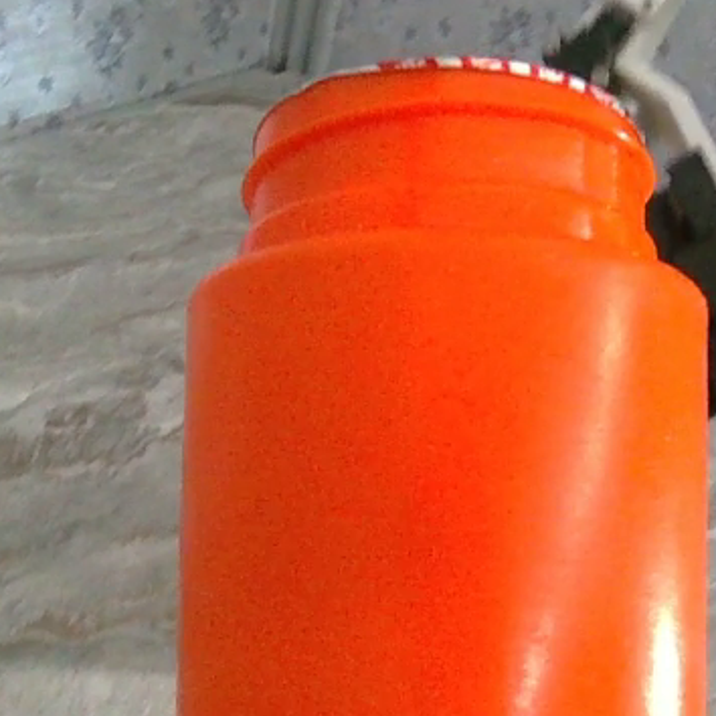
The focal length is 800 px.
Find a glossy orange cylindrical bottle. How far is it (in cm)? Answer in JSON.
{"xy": [443, 514], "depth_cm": 6.0}
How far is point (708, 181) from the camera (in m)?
0.204
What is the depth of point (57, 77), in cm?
54.9
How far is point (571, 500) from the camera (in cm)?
6.1
